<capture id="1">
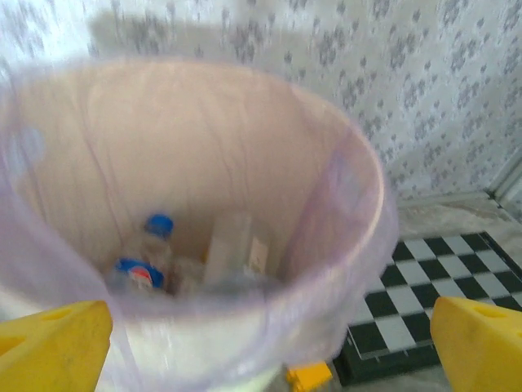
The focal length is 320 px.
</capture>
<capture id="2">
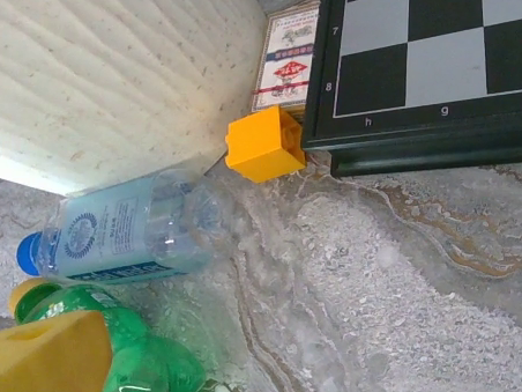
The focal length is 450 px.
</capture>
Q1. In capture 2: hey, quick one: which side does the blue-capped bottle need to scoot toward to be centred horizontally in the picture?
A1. right

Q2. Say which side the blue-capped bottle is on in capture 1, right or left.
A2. left

